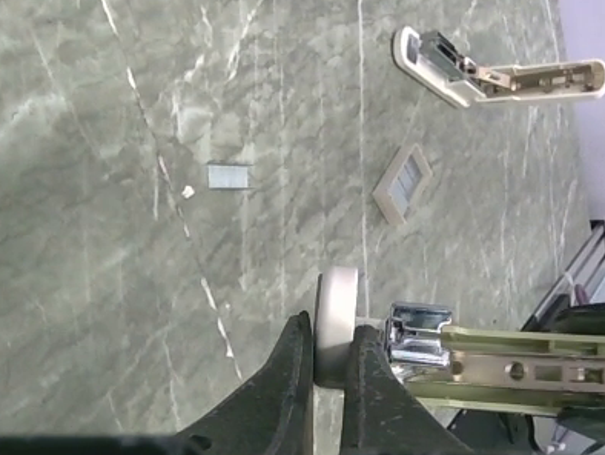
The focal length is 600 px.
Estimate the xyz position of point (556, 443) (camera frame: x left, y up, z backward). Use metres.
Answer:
(-0.287, -0.244, -0.639)

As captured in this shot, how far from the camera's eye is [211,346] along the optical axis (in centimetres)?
30.5

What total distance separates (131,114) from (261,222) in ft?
0.296

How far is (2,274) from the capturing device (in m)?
0.237

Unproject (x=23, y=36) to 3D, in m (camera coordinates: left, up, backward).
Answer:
(0.107, 0.074, -0.248)

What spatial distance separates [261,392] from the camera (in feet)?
0.318

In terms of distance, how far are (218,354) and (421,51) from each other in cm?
26.0

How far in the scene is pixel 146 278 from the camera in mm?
281

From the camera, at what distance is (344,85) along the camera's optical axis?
392 millimetres

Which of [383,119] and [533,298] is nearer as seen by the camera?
[383,119]

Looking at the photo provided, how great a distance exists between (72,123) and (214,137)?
0.239 ft

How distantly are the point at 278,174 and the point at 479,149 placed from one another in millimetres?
256

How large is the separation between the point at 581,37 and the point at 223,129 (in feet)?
1.944

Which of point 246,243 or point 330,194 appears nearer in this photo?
point 246,243

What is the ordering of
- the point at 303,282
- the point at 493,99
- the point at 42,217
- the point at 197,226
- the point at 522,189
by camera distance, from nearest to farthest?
1. the point at 42,217
2. the point at 197,226
3. the point at 303,282
4. the point at 493,99
5. the point at 522,189

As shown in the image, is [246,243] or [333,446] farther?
[246,243]

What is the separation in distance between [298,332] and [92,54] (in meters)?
0.189

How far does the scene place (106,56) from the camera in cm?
27.4

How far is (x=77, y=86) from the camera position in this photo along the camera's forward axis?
0.263 meters

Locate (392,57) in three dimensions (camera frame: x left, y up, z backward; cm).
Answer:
(-6.5, 12.1, -43.4)

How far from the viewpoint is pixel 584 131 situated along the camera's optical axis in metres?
0.767

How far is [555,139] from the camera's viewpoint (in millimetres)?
671

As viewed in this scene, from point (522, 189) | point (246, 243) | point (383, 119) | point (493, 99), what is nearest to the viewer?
point (246, 243)
